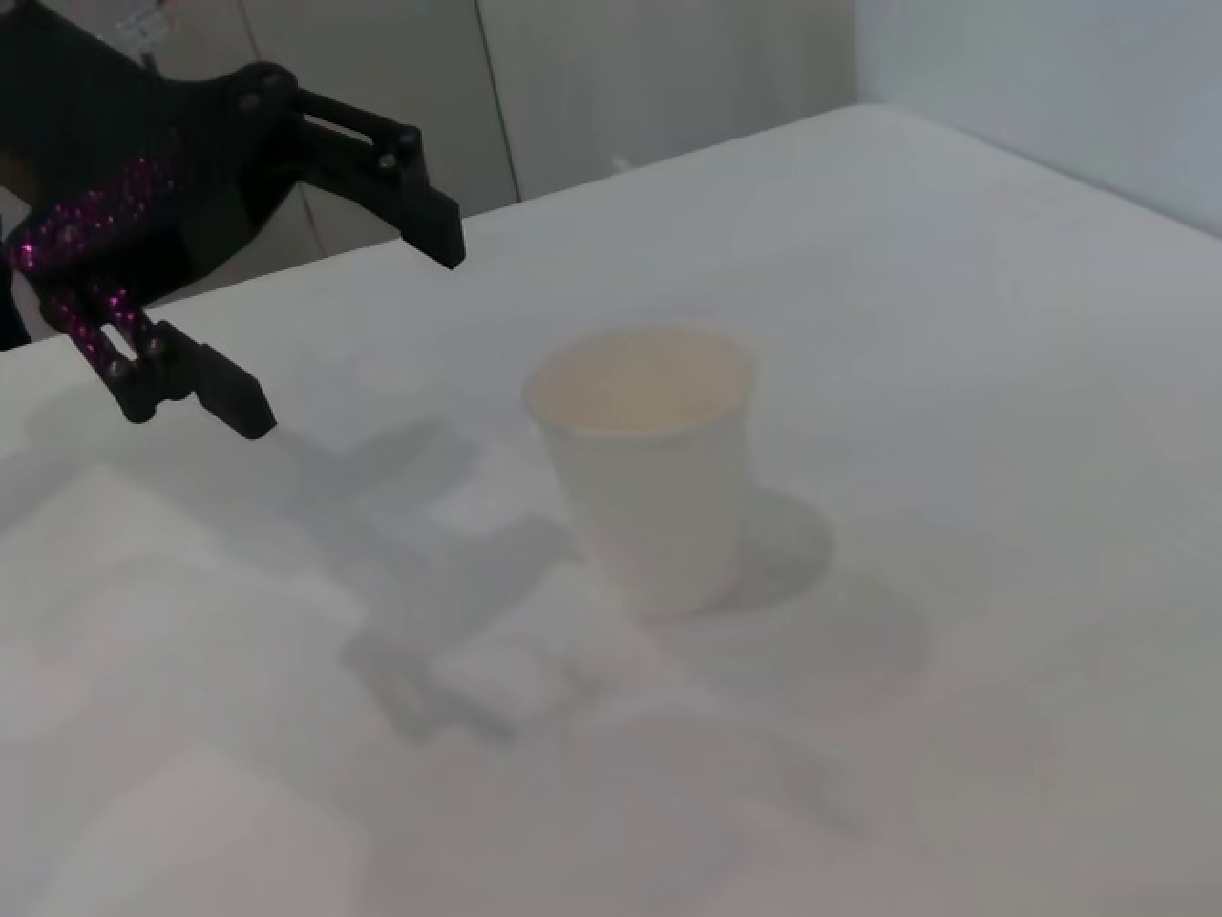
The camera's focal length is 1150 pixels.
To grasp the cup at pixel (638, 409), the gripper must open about 6.3 centimetres.
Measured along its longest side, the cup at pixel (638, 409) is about 9.8 centimetres.
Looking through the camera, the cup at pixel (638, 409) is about 39.2 centimetres away.
